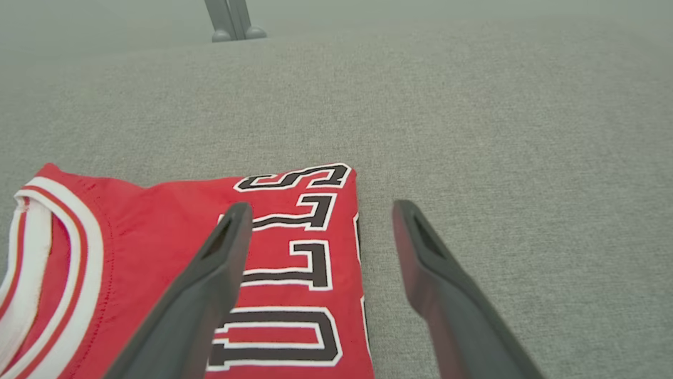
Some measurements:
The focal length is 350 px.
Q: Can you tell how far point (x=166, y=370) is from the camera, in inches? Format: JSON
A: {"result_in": 2.3}
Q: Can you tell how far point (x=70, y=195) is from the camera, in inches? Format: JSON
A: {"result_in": 7.9}
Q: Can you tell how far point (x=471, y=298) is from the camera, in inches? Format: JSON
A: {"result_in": 3.0}
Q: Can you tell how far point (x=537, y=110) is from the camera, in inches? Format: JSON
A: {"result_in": 11.3}
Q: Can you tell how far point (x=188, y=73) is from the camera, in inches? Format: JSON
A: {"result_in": 13.6}
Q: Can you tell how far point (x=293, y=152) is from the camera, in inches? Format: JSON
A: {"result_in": 10.3}
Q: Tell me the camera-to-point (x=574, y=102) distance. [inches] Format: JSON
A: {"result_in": 11.6}
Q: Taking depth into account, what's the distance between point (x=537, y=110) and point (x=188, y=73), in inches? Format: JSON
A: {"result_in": 12.6}
